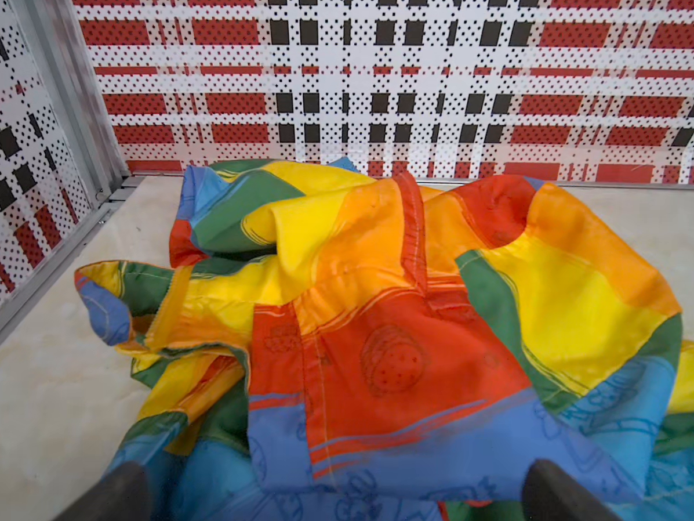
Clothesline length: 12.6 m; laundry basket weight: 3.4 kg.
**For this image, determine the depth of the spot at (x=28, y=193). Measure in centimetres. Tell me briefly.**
Somewhere near 38.0 centimetres.

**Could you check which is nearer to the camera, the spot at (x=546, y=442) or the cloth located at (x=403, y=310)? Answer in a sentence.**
That's the spot at (x=546, y=442).

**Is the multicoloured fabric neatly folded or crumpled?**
Crumpled in a loose heap.

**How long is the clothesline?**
The clothesline is 12.6 m long.

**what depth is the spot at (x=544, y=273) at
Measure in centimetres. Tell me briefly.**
Roughly 22.8 centimetres.

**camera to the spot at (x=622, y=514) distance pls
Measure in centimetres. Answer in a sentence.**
That's 18.5 centimetres.

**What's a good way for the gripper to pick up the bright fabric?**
Pinch a raised fold and lift gently.

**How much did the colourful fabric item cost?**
Can't tell from the photo.

